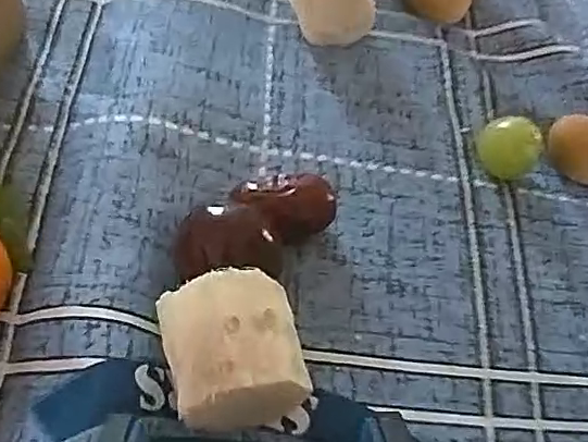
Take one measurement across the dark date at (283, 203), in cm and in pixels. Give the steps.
Physical size: about 2.0 cm
Edges: (279, 176), (291, 243)
Apparent size = sqrt((291 - 279)^2 + (243 - 176)^2) = 68 px
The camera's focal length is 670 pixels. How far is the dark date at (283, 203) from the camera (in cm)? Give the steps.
Depth = focal length * physical size / apparent size = 670 * 2.0 / 68 = 19.7 cm
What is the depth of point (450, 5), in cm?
25.7
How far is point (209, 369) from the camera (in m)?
0.153
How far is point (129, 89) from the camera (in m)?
0.224
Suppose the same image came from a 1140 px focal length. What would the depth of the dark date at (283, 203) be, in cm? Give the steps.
Depth = focal length * physical size / apparent size = 1140 * 2.0 / 68 = 33.5 cm
